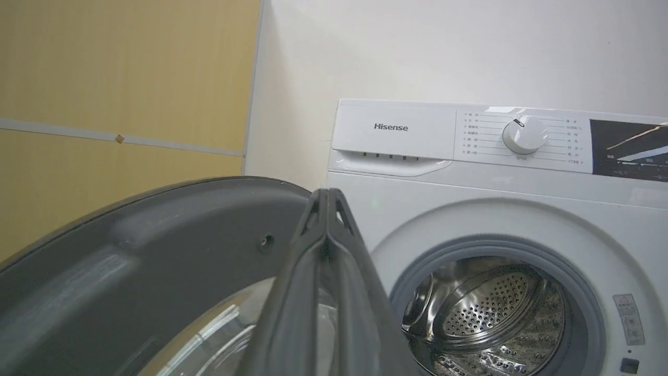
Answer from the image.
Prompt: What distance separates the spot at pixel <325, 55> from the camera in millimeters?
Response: 1002 mm

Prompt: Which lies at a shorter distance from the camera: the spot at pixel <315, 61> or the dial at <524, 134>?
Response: the dial at <524, 134>

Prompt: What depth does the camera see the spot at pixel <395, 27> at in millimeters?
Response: 934 mm

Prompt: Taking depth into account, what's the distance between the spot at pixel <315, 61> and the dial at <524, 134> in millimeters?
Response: 836 mm

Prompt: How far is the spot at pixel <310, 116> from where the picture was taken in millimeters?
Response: 1021 mm

